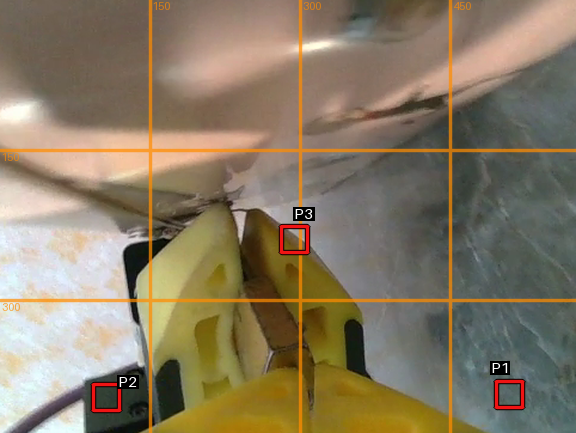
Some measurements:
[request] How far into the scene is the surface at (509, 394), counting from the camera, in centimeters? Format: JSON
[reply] {"result_cm": 10.6}
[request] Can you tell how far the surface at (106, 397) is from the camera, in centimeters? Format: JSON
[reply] {"result_cm": 16.0}
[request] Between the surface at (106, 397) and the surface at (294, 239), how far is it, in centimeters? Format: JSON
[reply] {"result_cm": 9.1}
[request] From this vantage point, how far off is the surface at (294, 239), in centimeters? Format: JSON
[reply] {"result_cm": 12.3}
